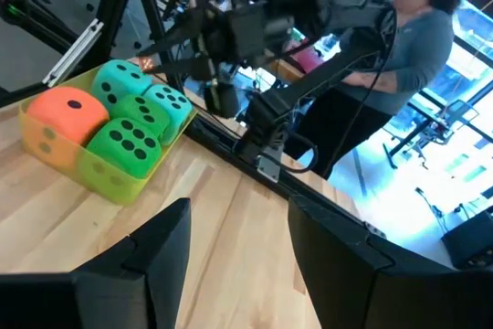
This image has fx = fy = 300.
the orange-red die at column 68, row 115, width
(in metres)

About 0.080 metres.

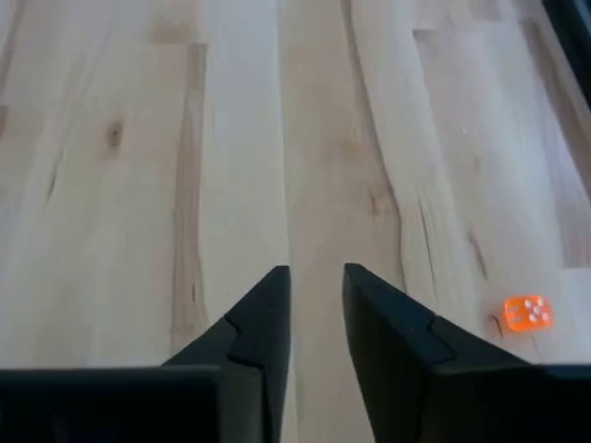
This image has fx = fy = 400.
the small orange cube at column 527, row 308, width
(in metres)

About 0.015 metres.

